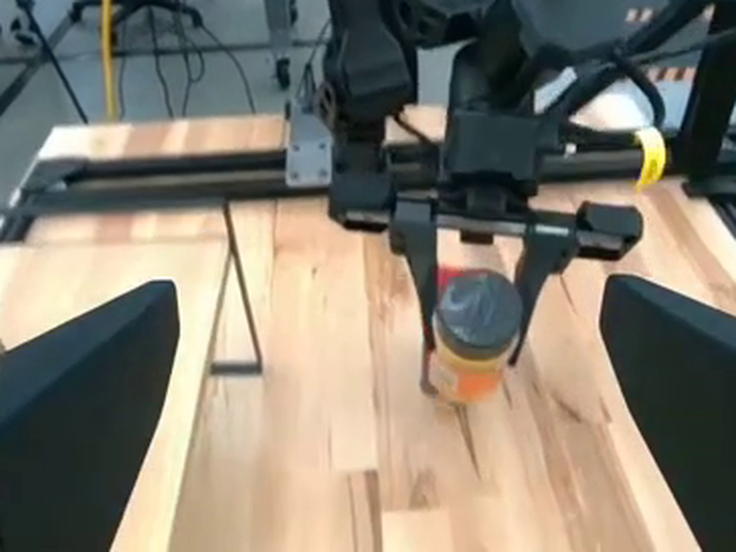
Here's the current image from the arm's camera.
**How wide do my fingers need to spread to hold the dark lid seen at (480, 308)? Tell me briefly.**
Looks like 4.2 cm.

